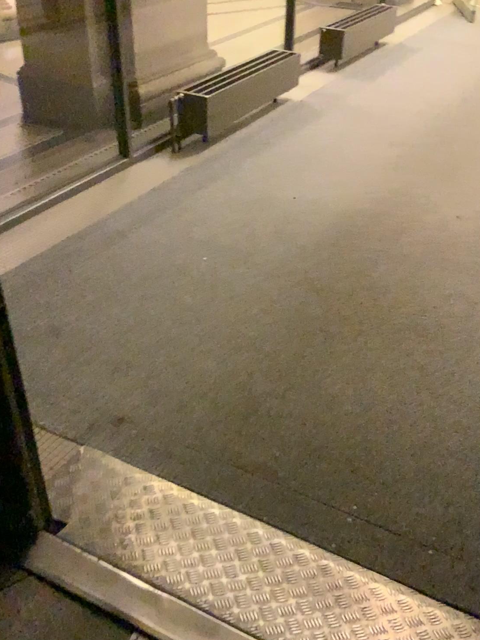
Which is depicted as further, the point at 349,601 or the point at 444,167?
the point at 444,167

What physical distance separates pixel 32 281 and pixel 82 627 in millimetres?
1590

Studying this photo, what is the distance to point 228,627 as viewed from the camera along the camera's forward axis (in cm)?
140

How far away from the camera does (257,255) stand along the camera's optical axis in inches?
113

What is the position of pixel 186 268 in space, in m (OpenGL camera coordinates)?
(-0.21, 0.21, -2.78)

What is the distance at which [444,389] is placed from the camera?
2157 millimetres

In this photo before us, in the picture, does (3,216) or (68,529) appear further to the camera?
(3,216)

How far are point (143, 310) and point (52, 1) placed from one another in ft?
8.13

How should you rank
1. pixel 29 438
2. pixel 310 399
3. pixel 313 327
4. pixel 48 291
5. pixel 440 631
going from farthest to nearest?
1. pixel 48 291
2. pixel 313 327
3. pixel 310 399
4. pixel 29 438
5. pixel 440 631

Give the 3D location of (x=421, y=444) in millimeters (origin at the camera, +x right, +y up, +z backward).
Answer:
(511, -352, -1947)

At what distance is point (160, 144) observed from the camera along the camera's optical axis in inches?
155

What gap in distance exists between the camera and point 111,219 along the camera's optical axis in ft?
10.3

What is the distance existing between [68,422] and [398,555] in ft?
3.24

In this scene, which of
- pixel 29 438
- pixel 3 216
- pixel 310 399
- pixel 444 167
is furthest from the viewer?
pixel 444 167

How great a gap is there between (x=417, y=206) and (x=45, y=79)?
2447 millimetres

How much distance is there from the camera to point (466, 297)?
2612mm

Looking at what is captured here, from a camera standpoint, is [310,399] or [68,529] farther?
[310,399]

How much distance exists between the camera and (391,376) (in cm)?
221

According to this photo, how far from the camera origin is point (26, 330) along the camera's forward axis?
2408mm

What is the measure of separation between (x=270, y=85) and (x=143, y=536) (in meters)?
3.53

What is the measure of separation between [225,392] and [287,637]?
86 centimetres

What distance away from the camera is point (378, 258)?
2864 millimetres

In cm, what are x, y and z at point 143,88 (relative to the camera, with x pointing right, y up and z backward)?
(-60, 143, -435)
